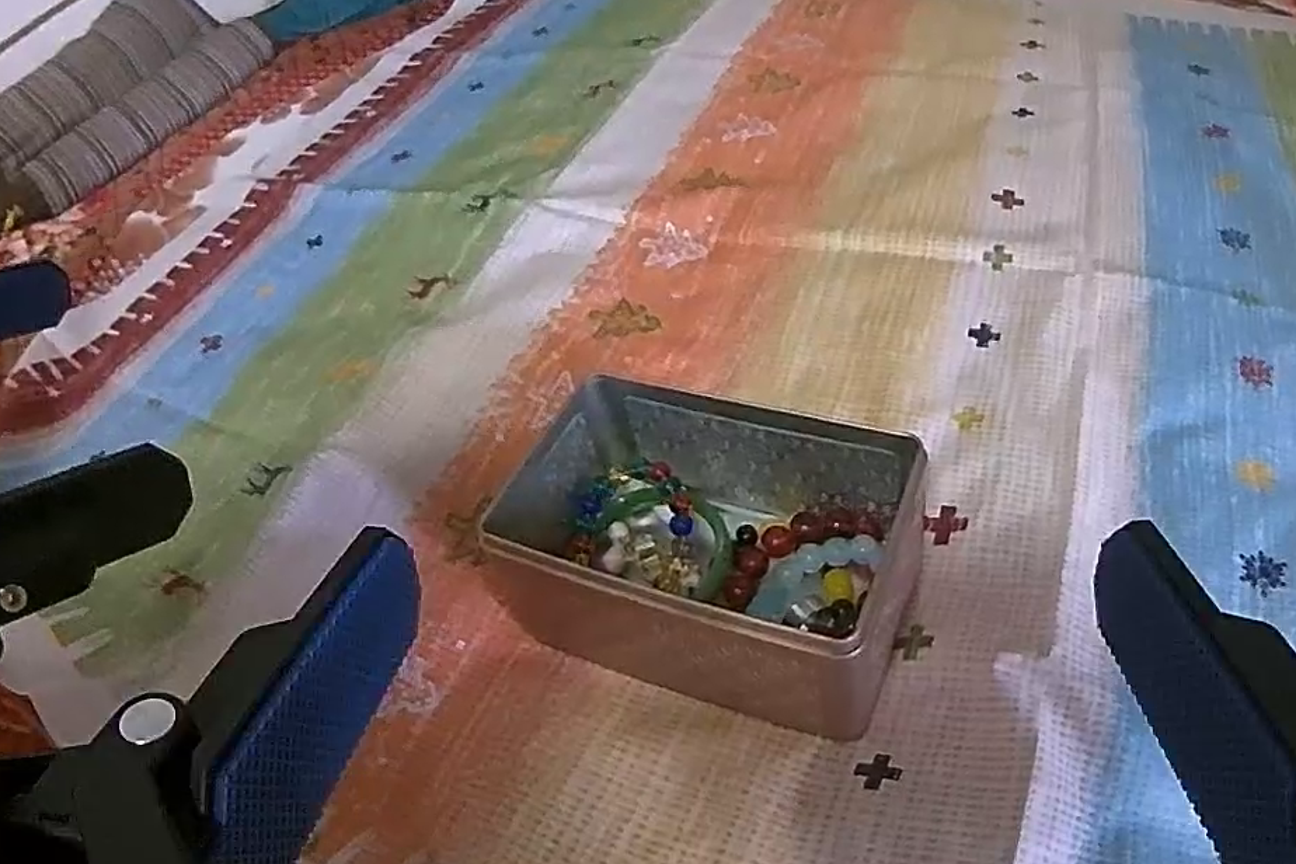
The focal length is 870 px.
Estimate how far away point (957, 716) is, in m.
0.277
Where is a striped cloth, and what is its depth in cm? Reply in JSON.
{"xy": [1265, 260], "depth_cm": 44.7}
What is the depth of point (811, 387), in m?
0.419
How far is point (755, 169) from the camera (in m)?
0.567
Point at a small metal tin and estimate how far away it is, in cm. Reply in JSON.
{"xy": [690, 652], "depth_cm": 27.3}
